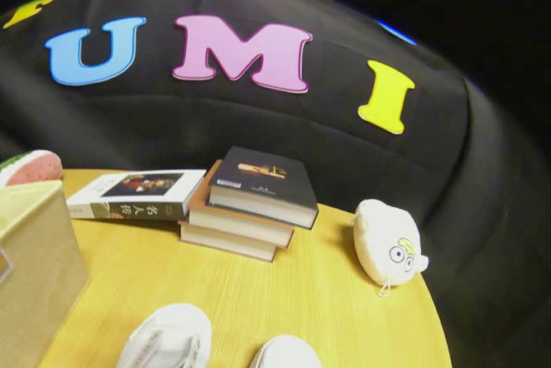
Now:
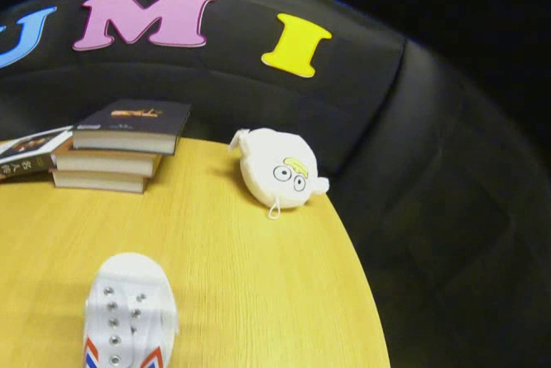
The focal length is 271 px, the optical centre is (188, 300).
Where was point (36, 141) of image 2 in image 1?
[153, 181]
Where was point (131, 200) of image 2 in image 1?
[261, 268]
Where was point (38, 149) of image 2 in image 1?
[163, 194]
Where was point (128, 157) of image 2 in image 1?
[265, 223]
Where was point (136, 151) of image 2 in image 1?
[276, 219]
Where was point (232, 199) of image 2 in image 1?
[348, 274]
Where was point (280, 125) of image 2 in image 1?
[370, 186]
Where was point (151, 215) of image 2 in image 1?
[284, 286]
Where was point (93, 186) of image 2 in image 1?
[223, 245]
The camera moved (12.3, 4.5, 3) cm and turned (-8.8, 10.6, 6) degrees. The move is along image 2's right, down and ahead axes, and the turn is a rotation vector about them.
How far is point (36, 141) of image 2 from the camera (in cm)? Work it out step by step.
Match in image 1: (153, 181)
Lens distortion: too large to triangulate
Depth by eye ~ 39.6 cm
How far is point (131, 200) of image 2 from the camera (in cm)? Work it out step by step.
Match in image 1: (261, 268)
Lens distortion: too large to triangulate
Depth by eye ~ 40.5 cm
